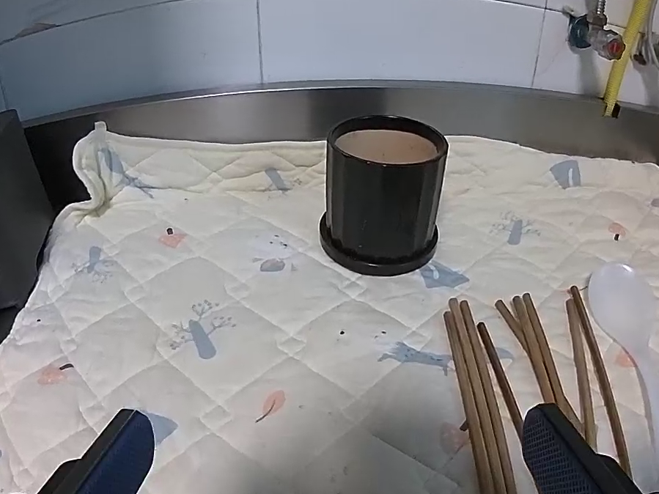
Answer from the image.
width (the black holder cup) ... 10 centimetres
